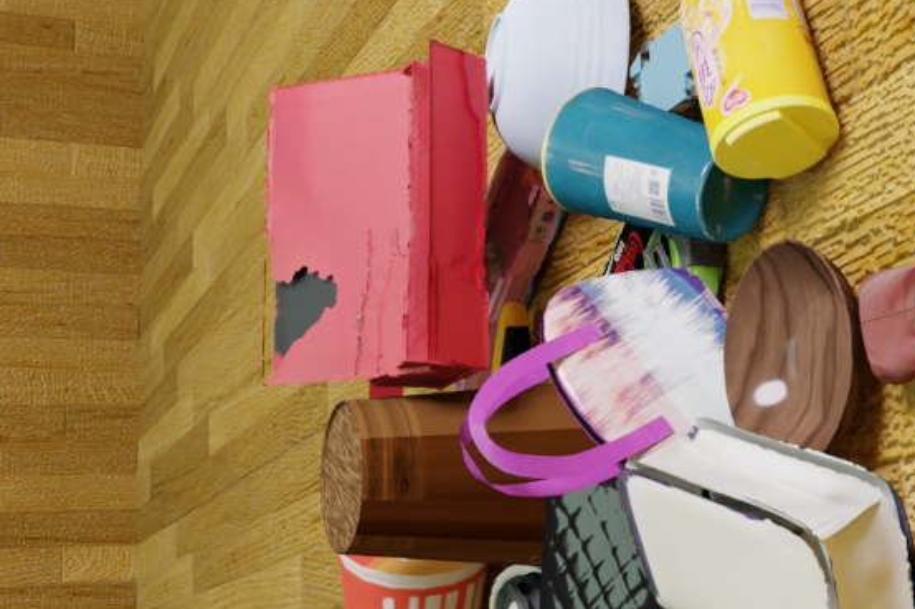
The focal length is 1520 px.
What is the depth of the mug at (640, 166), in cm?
87.3
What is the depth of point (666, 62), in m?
0.903
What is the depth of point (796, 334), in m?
0.762
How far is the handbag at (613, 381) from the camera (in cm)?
82.3
